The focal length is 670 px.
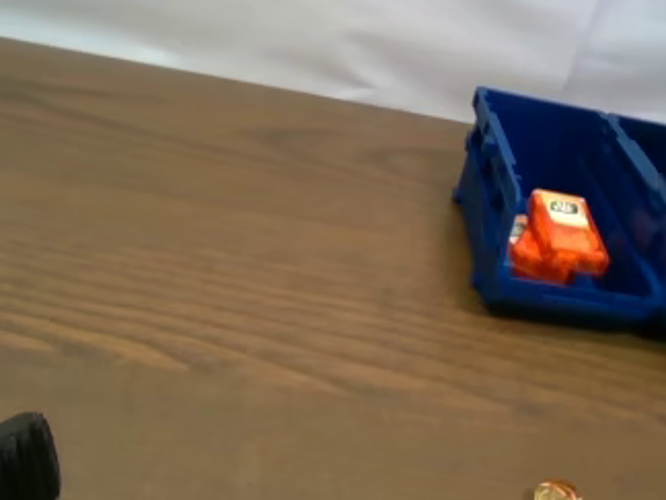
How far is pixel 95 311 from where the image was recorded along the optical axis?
0.344 m

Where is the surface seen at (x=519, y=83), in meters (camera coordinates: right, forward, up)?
(0.174, 0.606, 0.155)

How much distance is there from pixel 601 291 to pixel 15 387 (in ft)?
0.997

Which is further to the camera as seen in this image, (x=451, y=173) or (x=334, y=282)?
(x=451, y=173)

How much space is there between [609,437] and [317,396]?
14.8 centimetres

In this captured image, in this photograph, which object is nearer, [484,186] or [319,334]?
[319,334]

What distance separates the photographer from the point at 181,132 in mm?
513

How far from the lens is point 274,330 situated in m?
0.355

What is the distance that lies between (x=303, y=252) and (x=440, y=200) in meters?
0.134

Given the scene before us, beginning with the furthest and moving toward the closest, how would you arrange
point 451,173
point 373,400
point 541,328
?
point 451,173 → point 541,328 → point 373,400

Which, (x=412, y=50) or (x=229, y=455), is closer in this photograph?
(x=229, y=455)

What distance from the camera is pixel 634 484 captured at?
1.014 feet

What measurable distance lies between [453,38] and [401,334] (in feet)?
1.067

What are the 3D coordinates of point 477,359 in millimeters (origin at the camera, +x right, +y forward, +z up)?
(79, 362, -59)

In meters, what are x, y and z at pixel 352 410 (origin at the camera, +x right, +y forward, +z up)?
(0.010, 0.319, -0.075)

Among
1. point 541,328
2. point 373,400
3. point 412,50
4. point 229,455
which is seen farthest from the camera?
point 412,50

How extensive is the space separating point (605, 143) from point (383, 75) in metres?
0.223

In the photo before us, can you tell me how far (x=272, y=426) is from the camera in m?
0.303

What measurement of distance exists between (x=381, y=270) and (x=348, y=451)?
0.459ft

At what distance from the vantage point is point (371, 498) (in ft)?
0.923

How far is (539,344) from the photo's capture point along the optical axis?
0.381m

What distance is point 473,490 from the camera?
29.3 centimetres

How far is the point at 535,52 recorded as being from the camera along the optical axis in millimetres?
588
